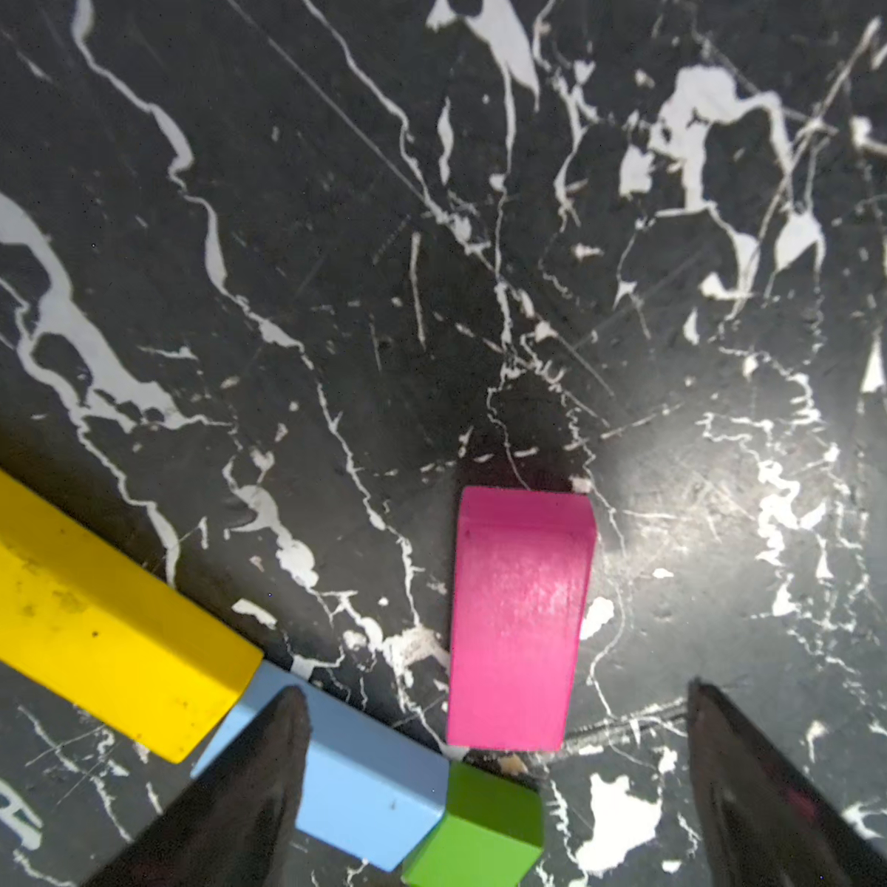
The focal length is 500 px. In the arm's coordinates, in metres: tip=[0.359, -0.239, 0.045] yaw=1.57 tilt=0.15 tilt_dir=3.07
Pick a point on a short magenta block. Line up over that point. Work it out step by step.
Short magenta block: pixel (519, 615)
Where the gripper would land: (502, 661)
Error right in the picture ≈ 0.003 m
Error up in the picture ≈ 0.011 m
Picture right, in the arm's axes = (cos(yaw), sin(yaw)) = (cos(1.57), sin(1.57)) = (0.001, 1.000)
Picture up, in the arm's axes = (-sin(yaw), cos(yaw)) = (-1.000, 0.001)
Move = error right × picture right + error up × picture up = 0.003 × (0.001, 1.000) + 0.011 × (-1.000, 0.001) = (-0.011, 0.003) m
Target = tip + move = (0.359, -0.239) + (-0.011, 0.003) = (0.348, -0.236) m
Distance to move = √((-0.011)² + 0.003²) = 0.011 m
Lined up before moving (within 0.02 m)? 0.011 < 0.02, so yes
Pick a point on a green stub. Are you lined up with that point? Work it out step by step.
Green stub: pixel (482, 829)
Where the gripper would land: (502, 661)
Error right in the picture ≈ -0.006 m
Error up in the picture ≈ -0.058 m
Picture right, in the arm's axes = (cos(yaw), sin(yaw)) = (cos(1.57), sin(1.57)) = (0.001, 1.000)
Picture up, in the arm's axes = (-sin(yaw), cos(yaw)) = (-1.000, 0.001)
Move = error right × picture right + error up × picture up = -0.006 × (0.001, 1.000) + (-0.058) × (-1.000, 0.001) = (0.058, -0.006) m
Target = tip + move = (0.359, -0.239) + (0.058, -0.006) = (0.417, -0.245) m
Distance to move = √(0.058² + (-0.006)²) = 0.058 m
Lined up (within 0.02 m)? 0.058 ≥ 0.02, so no
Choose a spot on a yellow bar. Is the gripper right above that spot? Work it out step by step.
Yellow bar: pixel (31, 585)
Where the gripper would land: (502, 661)
Error right in the picture ≈ -0.102 m
Error up in the picture ≈ 0.015 m
Picture right, in the arm's axes = (cos(yaw), sin(yaw)) = (cos(1.57), sin(1.57)) = (0.001, 1.000)
Picture up, in the arm's axes = (-sin(yaw), cos(yaw)) = (-1.000, 0.001)
Move = error right × picture right + error up × picture up = -0.102 × (0.001, 1.000) + 0.015 × (-1.000, 0.001) = (-0.015, -0.102) m
Target = tip + move = (0.359, -0.239) + (-0.015, -0.102) = (0.344, -0.341) m
Distance to move = √((-0.015)² + (-0.102)²) = 0.103 m
Lined up (within 0.02 m)? 0.103 ≥ 0.02, so no
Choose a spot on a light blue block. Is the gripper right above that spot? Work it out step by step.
Light blue block: pixel (367, 792)
Where the gripper would land: (502, 661)
Error right in the picture ≈ -0.035 m
Error up in the picture ≈ -0.044 m
Picture right, in the arm's axes = (cos(yaw), sin(yaw)) = (cos(1.57), sin(1.57)) = (0.001, 1.000)
Picture up, in the arm's axes = (-sin(yaw), cos(yaw)) = (-1.000, 0.001)
Move = error right × picture right + error up × picture up = -0.035 × (0.001, 1.000) + (-0.044) × (-1.000, 0.001) = (0.044, -0.035) m
Target = tip + move = (0.359, -0.239) + (0.044, -0.035) = (0.403, -0.274) m
Distance to move = √(0.044² + (-0.035)²) = 0.056 m
Lined up (within 0.02 m)? 0.056 ≥ 0.02, so no
